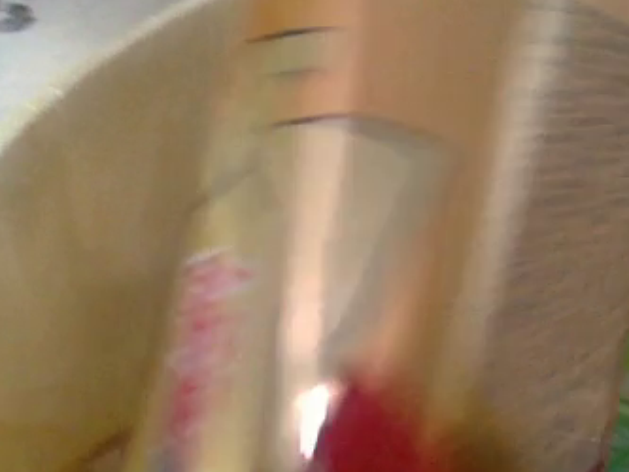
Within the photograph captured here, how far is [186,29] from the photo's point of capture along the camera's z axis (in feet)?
0.518

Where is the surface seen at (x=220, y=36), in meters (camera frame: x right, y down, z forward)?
(-0.021, -0.044, 0.165)

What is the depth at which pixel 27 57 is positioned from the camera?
6.11 inches

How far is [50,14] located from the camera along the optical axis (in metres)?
0.147

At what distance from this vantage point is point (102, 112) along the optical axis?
15.7 centimetres

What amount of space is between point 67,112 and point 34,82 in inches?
0.80

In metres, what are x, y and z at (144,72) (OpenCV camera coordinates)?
(-0.037, -0.035, 0.158)

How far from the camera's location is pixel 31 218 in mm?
157

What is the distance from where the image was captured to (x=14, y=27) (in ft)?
0.480

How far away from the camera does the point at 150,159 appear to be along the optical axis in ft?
0.583

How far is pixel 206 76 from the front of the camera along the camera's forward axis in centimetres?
17.0

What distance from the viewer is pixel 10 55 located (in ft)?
0.501

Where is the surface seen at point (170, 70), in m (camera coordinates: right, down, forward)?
(-0.032, -0.036, 0.163)
